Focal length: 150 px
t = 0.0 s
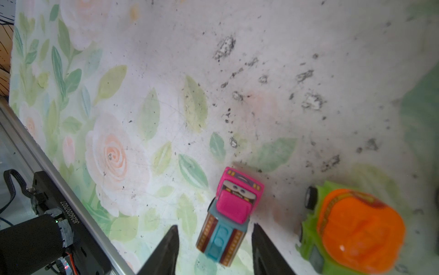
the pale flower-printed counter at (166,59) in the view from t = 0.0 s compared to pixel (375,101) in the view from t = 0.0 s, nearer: Pixel (375,101) in the view from t = 0.0 s.
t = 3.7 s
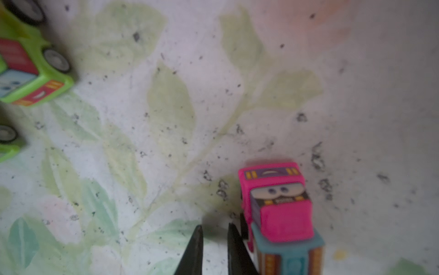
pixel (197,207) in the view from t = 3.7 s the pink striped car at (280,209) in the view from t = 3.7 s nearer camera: The pink striped car at (280,209) in the view from t = 3.7 s.
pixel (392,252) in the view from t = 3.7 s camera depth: 8.8cm.
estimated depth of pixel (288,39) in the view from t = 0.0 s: 9.7cm.
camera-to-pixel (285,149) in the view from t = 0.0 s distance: 10.4cm.
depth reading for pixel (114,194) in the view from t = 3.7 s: 10.0cm.
